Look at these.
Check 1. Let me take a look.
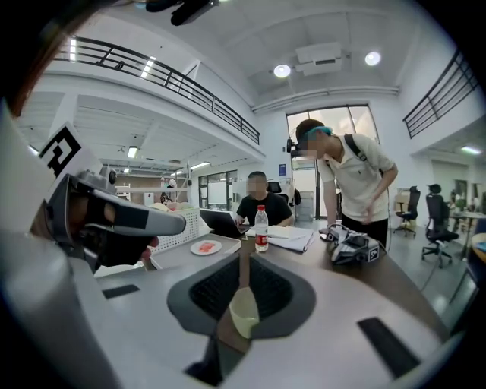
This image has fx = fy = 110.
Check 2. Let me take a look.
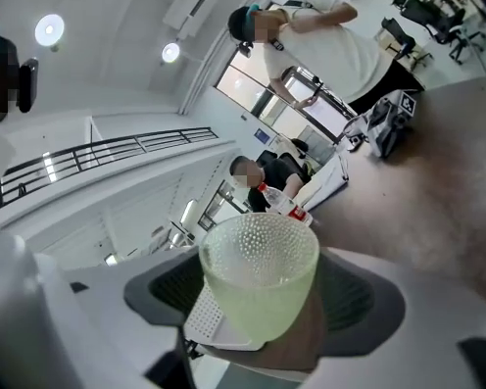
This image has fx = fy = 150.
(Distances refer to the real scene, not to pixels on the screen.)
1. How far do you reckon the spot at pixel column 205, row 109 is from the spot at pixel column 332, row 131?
12.6 ft
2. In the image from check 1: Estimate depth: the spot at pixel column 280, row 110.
12.3 ft
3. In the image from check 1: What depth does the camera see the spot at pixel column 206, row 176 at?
19.2 ft
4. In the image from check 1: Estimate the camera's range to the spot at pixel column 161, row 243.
1.5 ft
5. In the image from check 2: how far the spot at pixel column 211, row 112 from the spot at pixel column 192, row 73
4.5 ft
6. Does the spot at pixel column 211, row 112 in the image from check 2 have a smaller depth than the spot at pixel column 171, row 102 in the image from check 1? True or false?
False
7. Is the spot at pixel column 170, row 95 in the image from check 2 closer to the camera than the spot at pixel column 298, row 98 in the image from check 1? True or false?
False
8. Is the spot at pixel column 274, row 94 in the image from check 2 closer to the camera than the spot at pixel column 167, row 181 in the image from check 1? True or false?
False
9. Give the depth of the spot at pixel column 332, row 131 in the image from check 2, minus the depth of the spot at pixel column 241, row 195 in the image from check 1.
-3.7 ft
